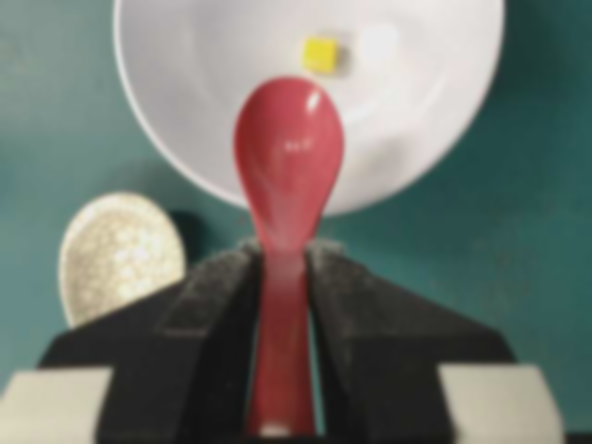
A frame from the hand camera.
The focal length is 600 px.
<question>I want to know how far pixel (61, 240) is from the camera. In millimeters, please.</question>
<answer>315</answer>
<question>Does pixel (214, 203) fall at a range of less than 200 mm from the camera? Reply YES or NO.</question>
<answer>NO.</answer>
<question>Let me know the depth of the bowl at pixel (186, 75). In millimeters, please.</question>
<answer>266</answer>
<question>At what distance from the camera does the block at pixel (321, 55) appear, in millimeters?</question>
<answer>271</answer>
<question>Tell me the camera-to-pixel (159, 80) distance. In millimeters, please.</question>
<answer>251</answer>
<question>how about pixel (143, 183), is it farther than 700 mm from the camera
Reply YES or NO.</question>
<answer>NO.</answer>
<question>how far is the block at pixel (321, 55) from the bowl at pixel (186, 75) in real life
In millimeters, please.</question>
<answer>61</answer>
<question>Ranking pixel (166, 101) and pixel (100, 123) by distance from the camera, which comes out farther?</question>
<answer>pixel (100, 123)</answer>
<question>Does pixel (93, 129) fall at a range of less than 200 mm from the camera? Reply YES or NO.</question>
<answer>NO.</answer>
